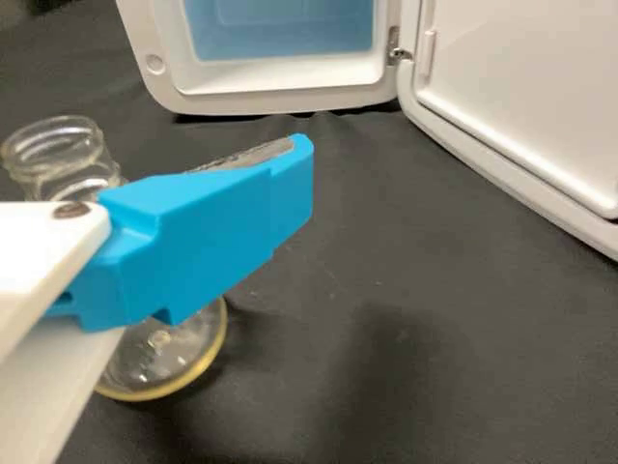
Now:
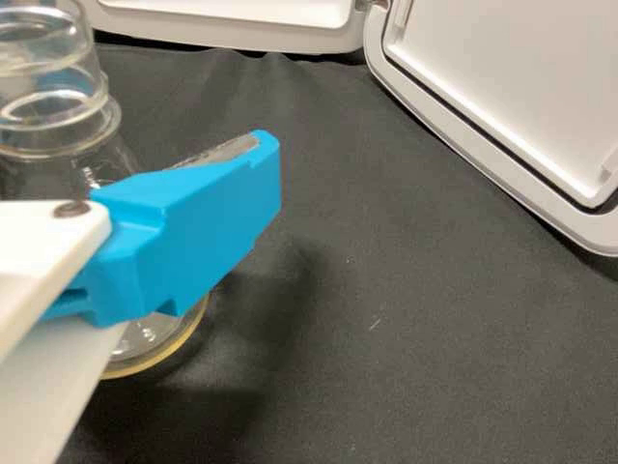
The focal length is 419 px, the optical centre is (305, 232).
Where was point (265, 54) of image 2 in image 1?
[313, 114]
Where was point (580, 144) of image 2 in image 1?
[593, 160]
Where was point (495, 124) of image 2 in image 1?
[517, 149]
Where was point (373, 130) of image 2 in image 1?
[408, 167]
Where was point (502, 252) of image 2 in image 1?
[531, 268]
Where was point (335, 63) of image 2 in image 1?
[376, 112]
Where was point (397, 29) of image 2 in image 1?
[423, 77]
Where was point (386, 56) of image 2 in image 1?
[417, 101]
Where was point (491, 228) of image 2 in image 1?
[520, 246]
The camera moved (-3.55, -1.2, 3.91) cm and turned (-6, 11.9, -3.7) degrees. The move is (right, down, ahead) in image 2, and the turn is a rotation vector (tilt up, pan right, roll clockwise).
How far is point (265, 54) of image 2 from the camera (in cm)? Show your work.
Match in image 1: (313, 114)
Lens distortion: small
Without the rotation = (313, 114) rotated by (6, -11.9, 3.7) degrees = (233, 60)
Shift in x = 233 − 265 = -32 px
Pixels from centre = 233 − 305 = -72 px
Depth = (focal length × move right − pixels from centre × move ahead) ÷ shift = (419 × (-3.55) − (-72) × 3.91) ÷ (-32) = (-1487.45 − (-281.52)) ÷ (-32) = -1205.93 ÷ (-32) = 37.7 cm
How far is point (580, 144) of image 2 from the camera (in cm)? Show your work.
Match in image 1: (593, 160)
Lens distortion: small
Without the rotation = (593, 160) rotated by (6, -11.9, 3.7) degrees = (488, 139)
Shift in x = 488 − 580 = -92 px
Pixels from centre = 488 − 305 = 183 px
Depth = (focal length × move right − pixels from centre × move ahead) ÷ shift = (419 × (-3.55) − 183 × 3.91) ÷ (-92) = (-1487.45 − 715.53) ÷ (-92) = -2202.98 ÷ (-92) = 23.9 cm
